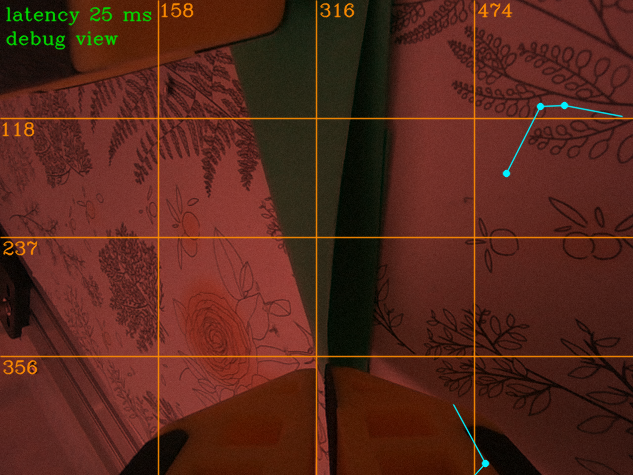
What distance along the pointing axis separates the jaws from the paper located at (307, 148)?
2.8 centimetres
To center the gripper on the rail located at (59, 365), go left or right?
Left
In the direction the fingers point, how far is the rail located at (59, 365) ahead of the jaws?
13.7 centimetres
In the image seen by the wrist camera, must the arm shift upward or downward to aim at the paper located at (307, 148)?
Up
